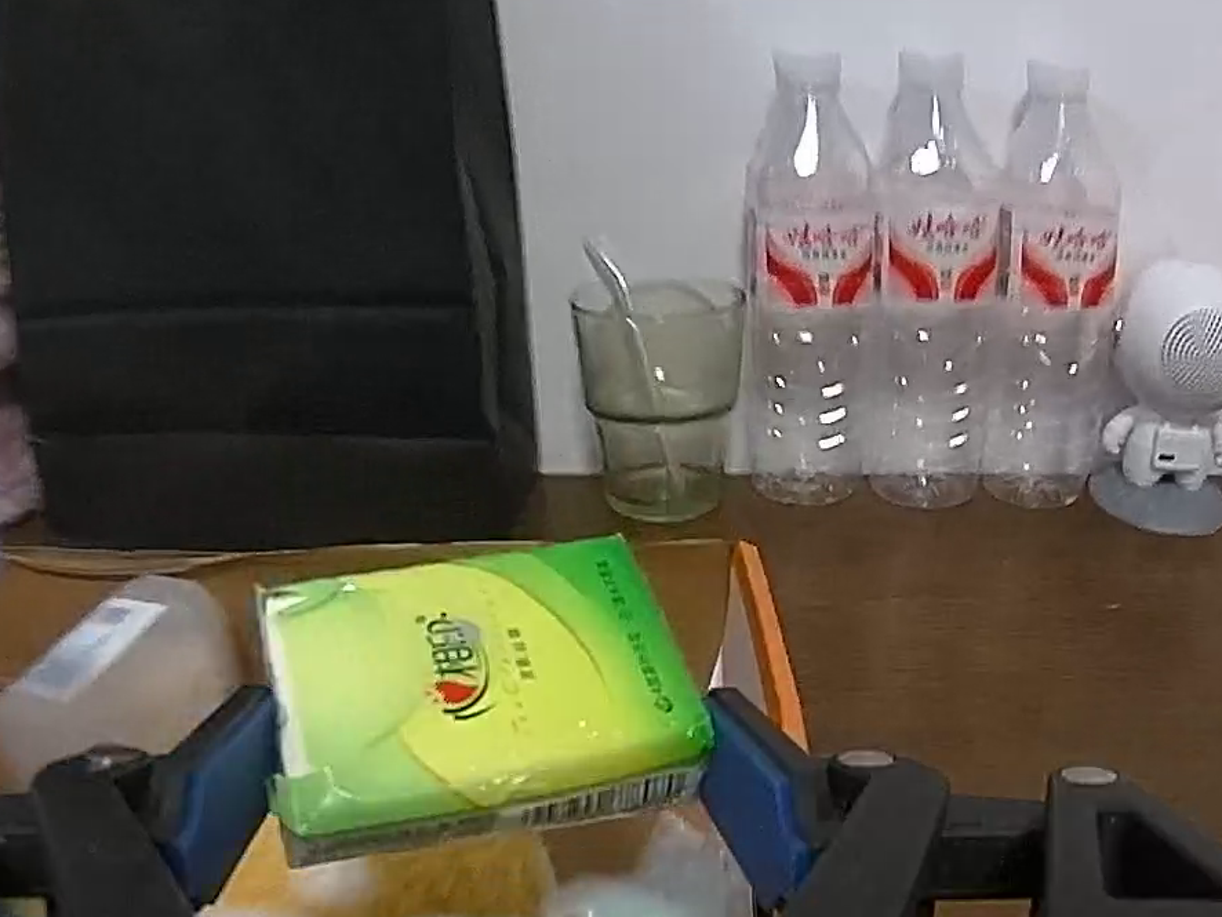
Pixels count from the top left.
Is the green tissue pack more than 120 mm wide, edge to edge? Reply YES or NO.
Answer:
NO
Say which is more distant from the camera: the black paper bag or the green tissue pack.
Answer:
the black paper bag
